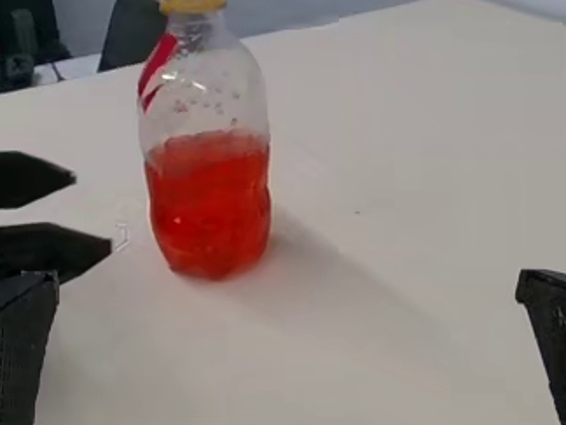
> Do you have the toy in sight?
no
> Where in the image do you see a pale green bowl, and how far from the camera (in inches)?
The camera can't see the pale green bowl from here.
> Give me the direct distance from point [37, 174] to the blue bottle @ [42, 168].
This photo doesn't show any blue bottle.
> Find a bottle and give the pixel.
[205, 137]
